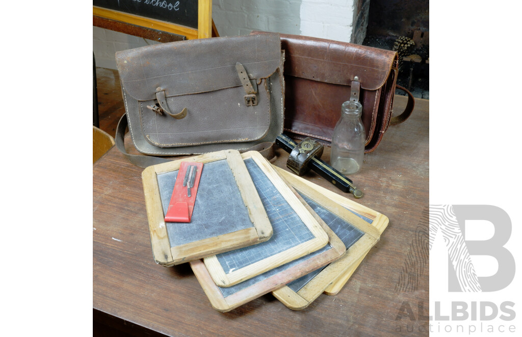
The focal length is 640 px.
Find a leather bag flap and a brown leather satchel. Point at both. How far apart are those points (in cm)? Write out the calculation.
Leather bag flap: at (197, 65), depth ≈ 131.6 cm
Brown leather satchel: at (202, 96), depth ≈ 133.8 cm
Difference across the image ≈ 6.2 cm
Depth difference = 133.8 - 131.6 = 2.2 cm
Distance = √(difference across the image² + depth difference²) = √(6.2² + 2.2²) = 6.6 cm
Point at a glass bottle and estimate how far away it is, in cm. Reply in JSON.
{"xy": [348, 139], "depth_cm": 130.6}
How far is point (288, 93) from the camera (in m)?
1.398
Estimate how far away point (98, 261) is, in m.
1.131
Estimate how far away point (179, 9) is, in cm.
159.3
